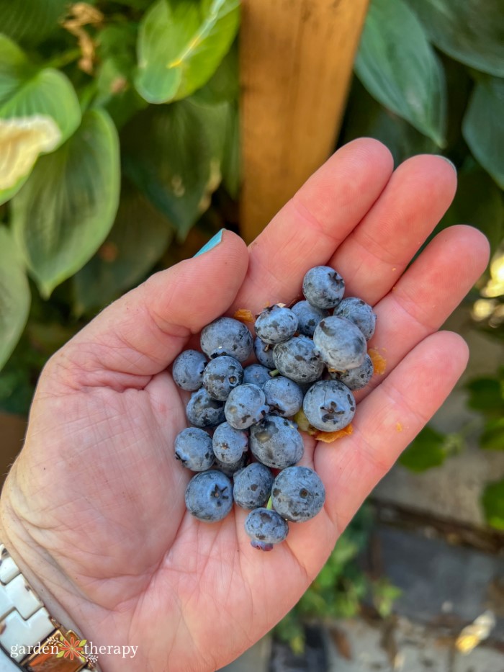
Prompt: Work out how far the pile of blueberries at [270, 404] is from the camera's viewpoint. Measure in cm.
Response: 21.5

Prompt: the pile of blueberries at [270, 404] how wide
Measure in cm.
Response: 4.8

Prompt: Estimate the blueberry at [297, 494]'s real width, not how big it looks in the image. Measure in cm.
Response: 1.4

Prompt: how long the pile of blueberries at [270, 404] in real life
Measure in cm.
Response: 7.5

